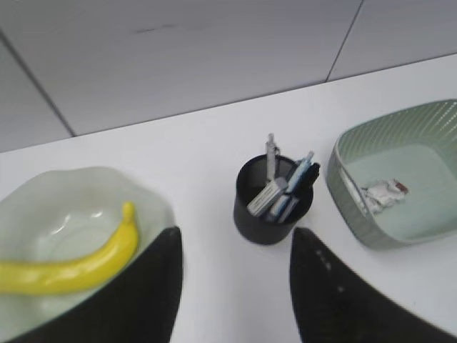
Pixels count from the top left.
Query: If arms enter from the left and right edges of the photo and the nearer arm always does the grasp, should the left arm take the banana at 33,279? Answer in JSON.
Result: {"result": "yes"}
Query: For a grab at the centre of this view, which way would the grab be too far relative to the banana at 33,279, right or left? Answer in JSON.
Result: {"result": "right"}
